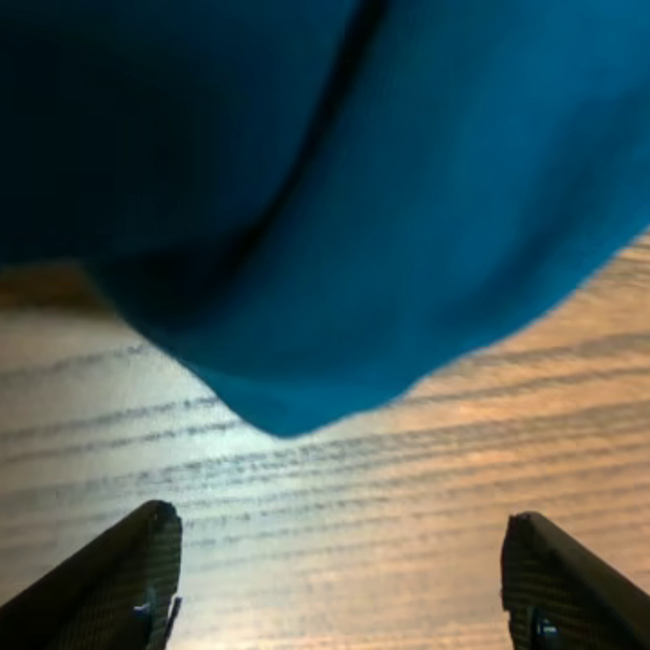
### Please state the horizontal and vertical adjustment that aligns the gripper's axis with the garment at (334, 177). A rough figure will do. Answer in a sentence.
The gripper is lined up with the garment at (334, 177) once it moves 0 centimetres to the left and 5 centimetres up.

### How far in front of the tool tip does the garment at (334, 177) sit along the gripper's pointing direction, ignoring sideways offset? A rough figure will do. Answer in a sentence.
Ignoring sideways offset, the garment at (334, 177) is ahead of the fingertips along the tool axis by 4 centimetres.

